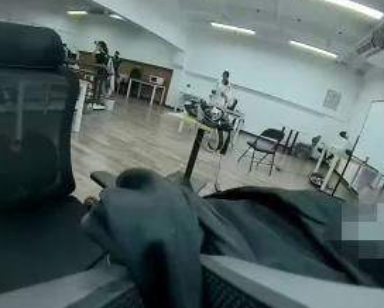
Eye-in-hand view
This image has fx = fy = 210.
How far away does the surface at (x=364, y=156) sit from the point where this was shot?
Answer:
It's 250.6 cm away.
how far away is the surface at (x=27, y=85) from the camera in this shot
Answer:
Approximately 62.2 cm.
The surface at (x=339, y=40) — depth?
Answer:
Around 429.8 cm.
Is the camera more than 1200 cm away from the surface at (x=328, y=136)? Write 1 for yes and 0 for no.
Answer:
0
